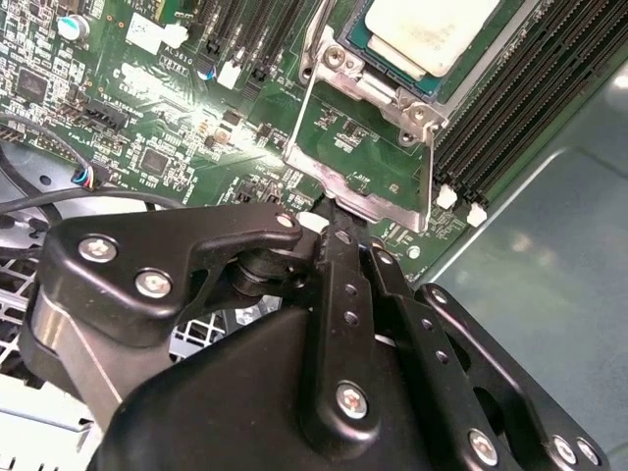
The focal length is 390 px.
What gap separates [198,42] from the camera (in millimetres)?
159

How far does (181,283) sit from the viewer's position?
0.238 ft

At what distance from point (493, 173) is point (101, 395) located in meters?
0.191

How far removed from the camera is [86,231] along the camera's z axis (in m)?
0.072

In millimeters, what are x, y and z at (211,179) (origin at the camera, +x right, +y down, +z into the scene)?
(-51, -28, 197)

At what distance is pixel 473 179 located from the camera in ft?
0.647

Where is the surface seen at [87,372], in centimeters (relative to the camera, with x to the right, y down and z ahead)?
(-3.7, 2.3, 6.3)

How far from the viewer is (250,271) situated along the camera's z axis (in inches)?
4.35

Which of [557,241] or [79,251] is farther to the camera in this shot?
[557,241]

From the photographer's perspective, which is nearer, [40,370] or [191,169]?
[40,370]

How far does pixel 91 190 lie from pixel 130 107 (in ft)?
0.146

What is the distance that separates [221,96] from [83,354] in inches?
5.43

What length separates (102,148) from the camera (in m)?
0.186

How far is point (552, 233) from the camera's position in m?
0.171

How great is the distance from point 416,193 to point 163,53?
0.449 ft

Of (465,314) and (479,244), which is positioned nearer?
(465,314)

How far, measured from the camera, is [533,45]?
0.164 meters

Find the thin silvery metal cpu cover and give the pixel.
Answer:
(388,207)
